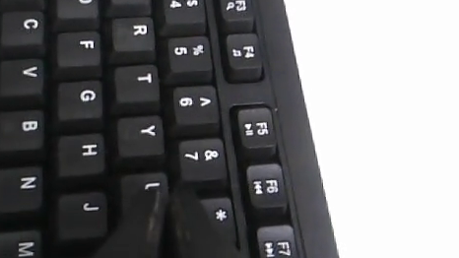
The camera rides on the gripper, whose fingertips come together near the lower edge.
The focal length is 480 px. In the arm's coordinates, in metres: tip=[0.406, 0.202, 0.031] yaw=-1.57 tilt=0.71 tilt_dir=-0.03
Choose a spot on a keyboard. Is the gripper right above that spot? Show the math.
Keyboard: at (89, 54)
Going straight down, the gripper lands at: (161, 256)
Offset right in the image ≈ -0.025 m
Offset up in the image ≈ 0.066 m
Image right, in the arm's axes = (cos(yaw), sin(yaw)) = (cos(-1.57), sin(-1.57)) = (0.001, -1.000)
Image up, in the arm's axes = (-sin(yaw), cos(yaw)) = (1.000, 0.001)
Move = offset right × image right + offset up × image up = -0.025 × (0.001, -1.000) + 0.066 × (1.000, 0.001) = (0.066, 0.025) m
Target = tip + move = (0.406, 0.202) + (0.066, 0.025) = (0.472, 0.227) m
Distance to move = √(0.066² + 0.025²) = 0.071 m
Lined up (within 0.02 m)? 0.071 ≥ 0.02, so no
